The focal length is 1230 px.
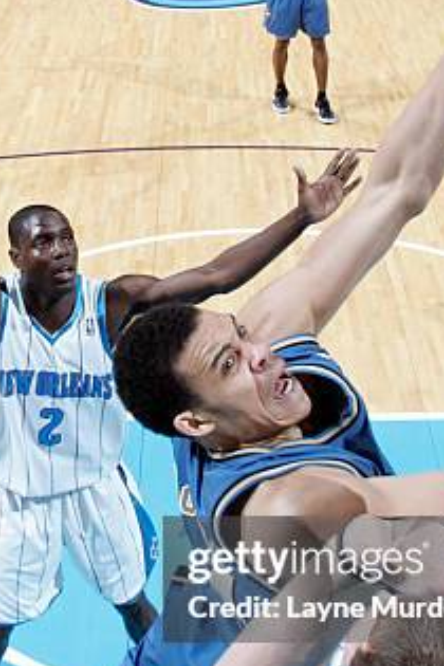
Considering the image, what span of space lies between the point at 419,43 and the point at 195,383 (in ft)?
30.6

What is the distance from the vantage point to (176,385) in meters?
2.73

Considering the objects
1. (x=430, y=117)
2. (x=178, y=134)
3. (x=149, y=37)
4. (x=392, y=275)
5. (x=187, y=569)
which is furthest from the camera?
(x=149, y=37)

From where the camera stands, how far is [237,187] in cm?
854

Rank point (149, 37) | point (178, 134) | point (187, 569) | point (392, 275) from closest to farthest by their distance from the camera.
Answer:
point (187, 569), point (392, 275), point (178, 134), point (149, 37)

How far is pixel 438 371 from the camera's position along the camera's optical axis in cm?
649

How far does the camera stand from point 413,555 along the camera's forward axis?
2.12 metres

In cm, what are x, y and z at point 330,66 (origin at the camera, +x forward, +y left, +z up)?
(1090, -96, 235)

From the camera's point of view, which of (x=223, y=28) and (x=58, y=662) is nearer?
(x=58, y=662)

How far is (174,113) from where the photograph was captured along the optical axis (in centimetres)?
989

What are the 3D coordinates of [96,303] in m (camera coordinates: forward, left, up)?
(4.24, 0.43, 0.10)

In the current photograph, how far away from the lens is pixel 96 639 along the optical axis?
4.81m

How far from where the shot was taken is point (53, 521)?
420 cm

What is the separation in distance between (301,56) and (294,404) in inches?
350

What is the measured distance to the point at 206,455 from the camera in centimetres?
283

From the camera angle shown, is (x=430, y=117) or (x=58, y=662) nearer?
(x=430, y=117)

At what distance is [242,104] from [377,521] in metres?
8.19

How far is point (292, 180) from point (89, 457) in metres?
4.73

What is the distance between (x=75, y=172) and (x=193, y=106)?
1.64m

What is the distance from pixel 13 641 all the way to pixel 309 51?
25.3ft

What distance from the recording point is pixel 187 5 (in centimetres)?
1259

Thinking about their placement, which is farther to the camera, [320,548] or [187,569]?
[187,569]

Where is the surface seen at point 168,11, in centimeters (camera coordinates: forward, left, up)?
(1240, 54, 321)
